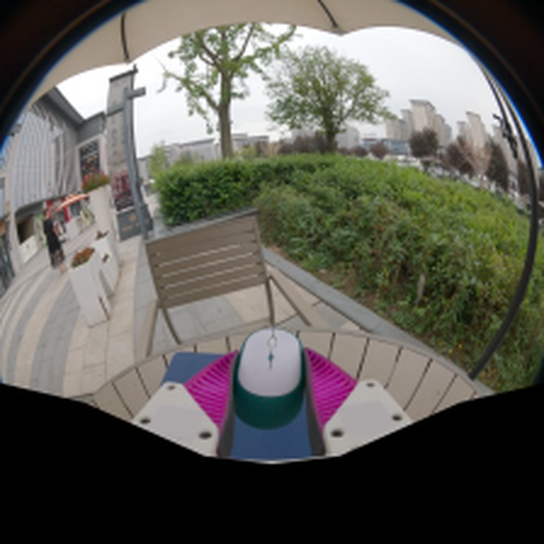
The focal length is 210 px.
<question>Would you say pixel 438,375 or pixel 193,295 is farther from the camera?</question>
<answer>pixel 193,295</answer>
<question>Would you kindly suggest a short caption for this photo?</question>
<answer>A gripper at an outdoor patio table</answer>
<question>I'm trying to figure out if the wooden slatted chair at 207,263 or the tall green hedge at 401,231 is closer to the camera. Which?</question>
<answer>the wooden slatted chair</answer>
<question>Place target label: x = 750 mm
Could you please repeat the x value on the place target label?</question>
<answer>750 mm</answer>
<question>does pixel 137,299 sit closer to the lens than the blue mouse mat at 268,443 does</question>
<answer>no</answer>
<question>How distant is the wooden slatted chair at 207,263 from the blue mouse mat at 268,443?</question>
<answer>705 millimetres</answer>
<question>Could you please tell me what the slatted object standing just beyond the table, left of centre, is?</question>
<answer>It is an outdoor chair with a slatted back.</answer>
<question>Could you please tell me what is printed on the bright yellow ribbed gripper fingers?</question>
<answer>The ribbed fingers are magenta, not yellow.</answer>
